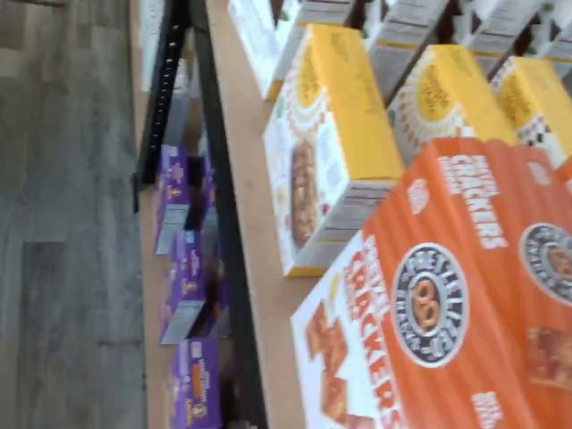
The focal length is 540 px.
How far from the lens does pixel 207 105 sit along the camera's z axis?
1.896ft

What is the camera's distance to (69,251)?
116.4 cm

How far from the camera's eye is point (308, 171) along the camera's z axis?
0.400m

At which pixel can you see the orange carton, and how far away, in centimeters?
(429, 304), 24.7 centimeters

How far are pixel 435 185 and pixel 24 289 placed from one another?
104.6 cm

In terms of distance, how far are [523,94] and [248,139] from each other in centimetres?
25.1

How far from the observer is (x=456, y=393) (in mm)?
227

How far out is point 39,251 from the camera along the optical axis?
1.143m

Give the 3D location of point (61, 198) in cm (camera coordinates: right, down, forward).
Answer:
(-52.7, -5.7, 122.9)

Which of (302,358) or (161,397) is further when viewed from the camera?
(161,397)

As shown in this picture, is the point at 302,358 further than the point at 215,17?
No

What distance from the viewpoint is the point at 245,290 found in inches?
17.60

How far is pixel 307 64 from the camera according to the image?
1.357ft

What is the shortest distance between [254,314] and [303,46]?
21.2 cm

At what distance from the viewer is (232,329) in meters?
0.467

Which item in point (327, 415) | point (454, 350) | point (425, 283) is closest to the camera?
point (454, 350)

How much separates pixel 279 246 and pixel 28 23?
4.565ft

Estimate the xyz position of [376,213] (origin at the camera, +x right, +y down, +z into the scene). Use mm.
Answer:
(47, -6, 301)
